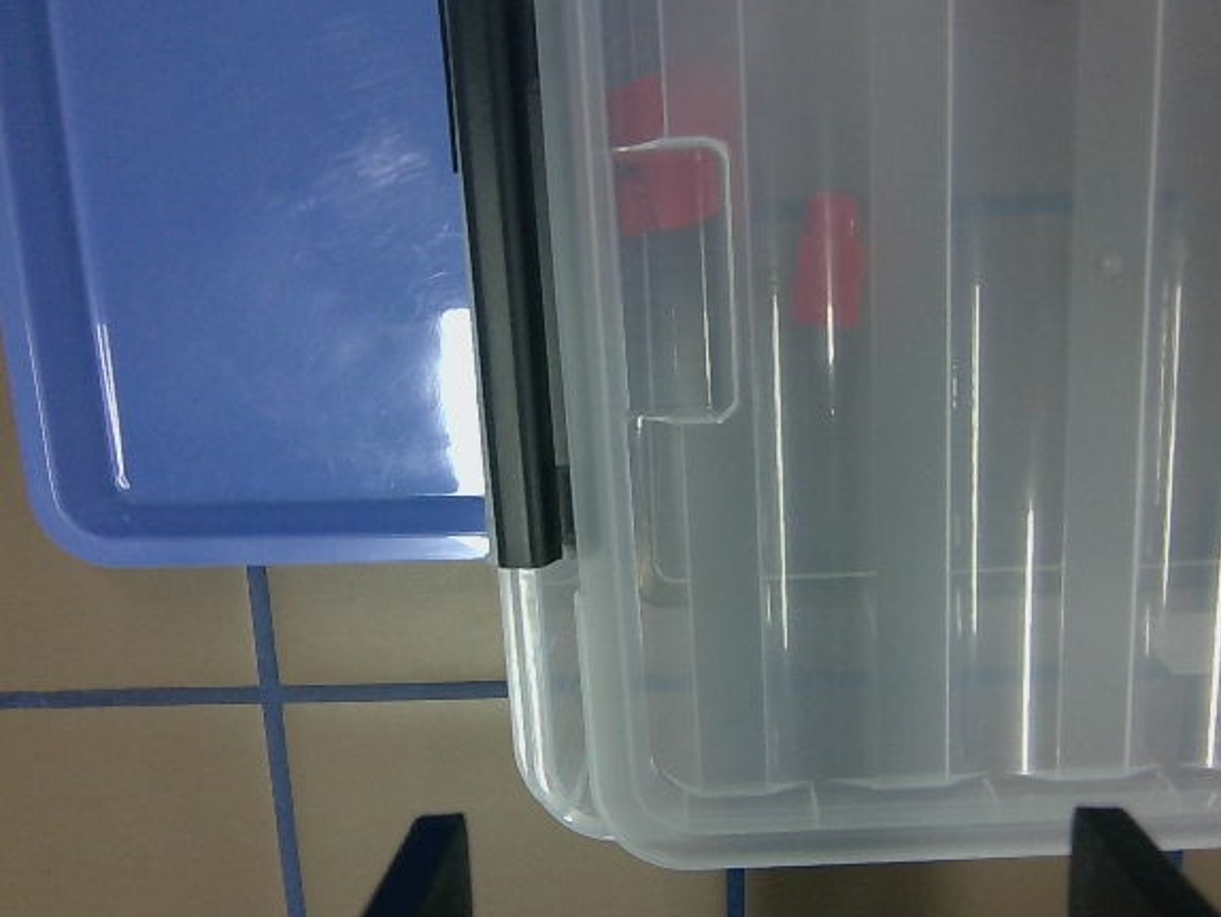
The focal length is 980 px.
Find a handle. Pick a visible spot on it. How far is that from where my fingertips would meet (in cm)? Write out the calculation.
Where the fingertips would meet: at (762, 831), depth ≈ 16.0 cm
Handle: at (507, 264), depth ≈ 28.8 cm
Ahead = object depth − fingertip depth = 28.8 − 16.0 = 12.8 cm
Right of the fingertips ≈ -6.5 cm
Down from the fingertips ≈ -11.9 cm
Distance = √(ahead² + right² + down²) = √(12.8² + (-6.5)² + (-11.9)²) = 18.6 cm
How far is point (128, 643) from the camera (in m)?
0.504
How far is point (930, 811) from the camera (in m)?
0.333
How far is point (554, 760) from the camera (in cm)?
32.6
